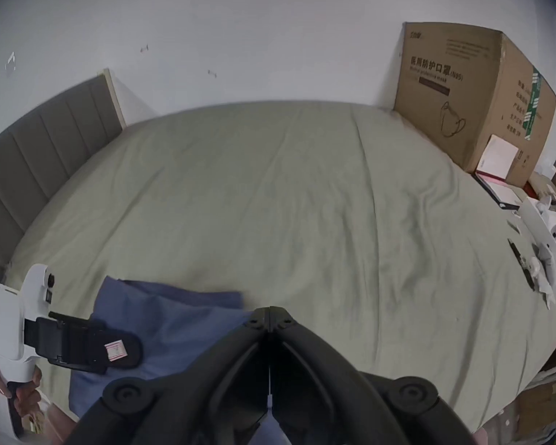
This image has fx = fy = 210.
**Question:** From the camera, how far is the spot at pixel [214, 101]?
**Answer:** About 88.7 cm

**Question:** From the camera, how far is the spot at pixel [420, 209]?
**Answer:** About 34.6 cm

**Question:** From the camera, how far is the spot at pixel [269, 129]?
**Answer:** About 60.0 cm

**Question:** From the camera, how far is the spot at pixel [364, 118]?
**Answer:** About 70.6 cm

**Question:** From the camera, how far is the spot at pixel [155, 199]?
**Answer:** About 38.1 cm

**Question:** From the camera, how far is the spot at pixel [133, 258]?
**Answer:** About 28.0 cm

